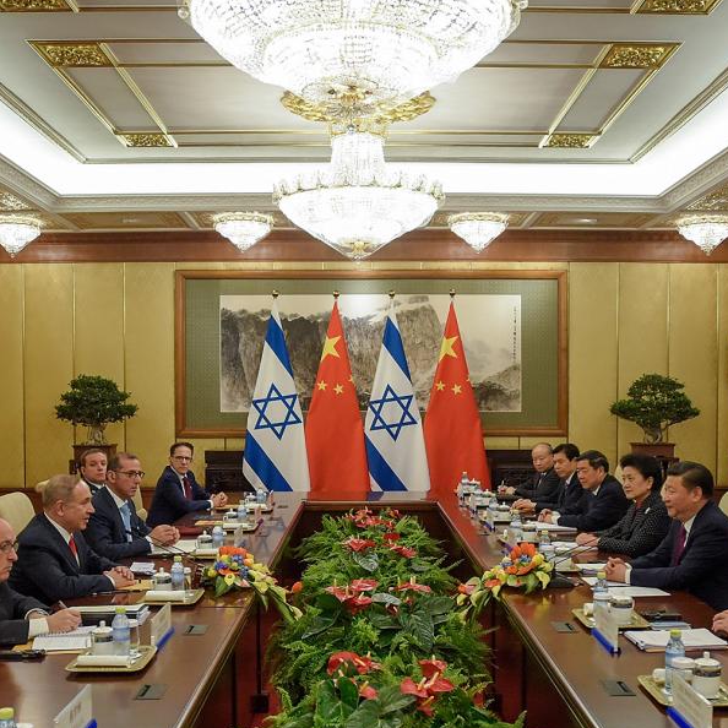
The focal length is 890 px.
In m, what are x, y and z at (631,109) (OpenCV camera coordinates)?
(2.02, -1.92, 6.74)

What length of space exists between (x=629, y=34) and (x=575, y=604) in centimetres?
344

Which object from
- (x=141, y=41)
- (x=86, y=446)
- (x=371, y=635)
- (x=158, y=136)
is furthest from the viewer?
(x=86, y=446)

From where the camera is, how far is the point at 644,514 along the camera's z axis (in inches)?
197

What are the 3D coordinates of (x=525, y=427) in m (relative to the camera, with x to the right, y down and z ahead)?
(1.80, 0.71, 9.92)

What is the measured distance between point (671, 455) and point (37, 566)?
701 cm

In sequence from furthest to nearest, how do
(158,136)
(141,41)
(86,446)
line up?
(86,446) > (158,136) > (141,41)

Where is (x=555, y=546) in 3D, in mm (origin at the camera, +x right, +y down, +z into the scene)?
(1056, 1003, 4872)

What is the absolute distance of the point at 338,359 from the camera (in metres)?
8.84

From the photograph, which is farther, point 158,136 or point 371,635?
point 158,136

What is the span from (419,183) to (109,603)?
134 inches

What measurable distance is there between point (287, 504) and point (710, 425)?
5.34 m

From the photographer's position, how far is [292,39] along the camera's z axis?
321 centimetres

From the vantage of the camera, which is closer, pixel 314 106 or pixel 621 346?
pixel 314 106

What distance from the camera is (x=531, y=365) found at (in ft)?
32.7

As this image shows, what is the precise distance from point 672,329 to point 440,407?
2.92 meters

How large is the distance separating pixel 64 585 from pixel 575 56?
4329 millimetres

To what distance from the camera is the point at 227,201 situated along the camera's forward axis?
8.24m

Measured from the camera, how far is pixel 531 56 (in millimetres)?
5640

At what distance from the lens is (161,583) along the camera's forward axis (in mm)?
3683

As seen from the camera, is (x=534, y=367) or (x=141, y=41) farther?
(x=534, y=367)

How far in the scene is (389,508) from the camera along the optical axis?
6.88 metres

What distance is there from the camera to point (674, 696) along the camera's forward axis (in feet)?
7.50
